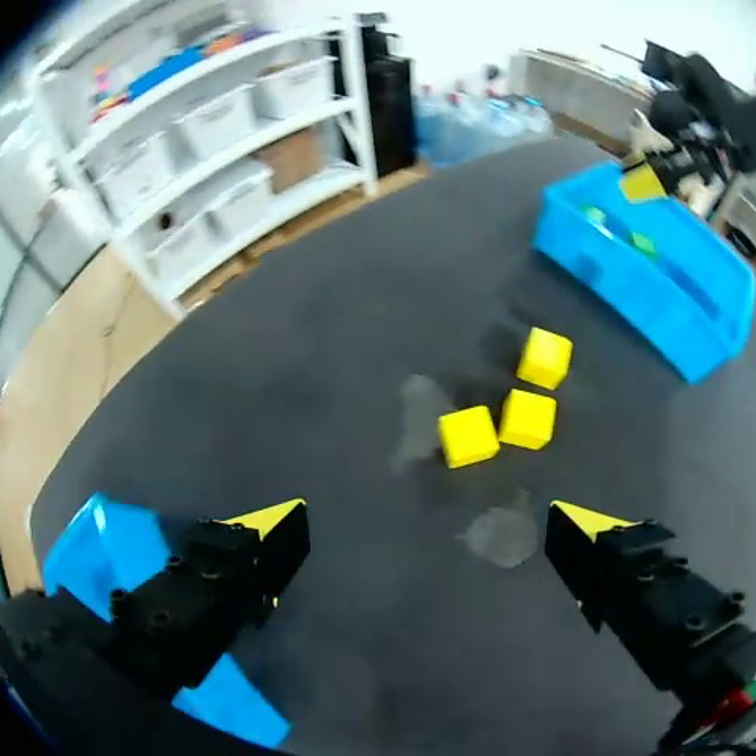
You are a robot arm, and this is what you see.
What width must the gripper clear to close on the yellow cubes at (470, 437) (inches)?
approximately 1.3in
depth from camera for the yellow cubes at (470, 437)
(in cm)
approximately 20.5cm
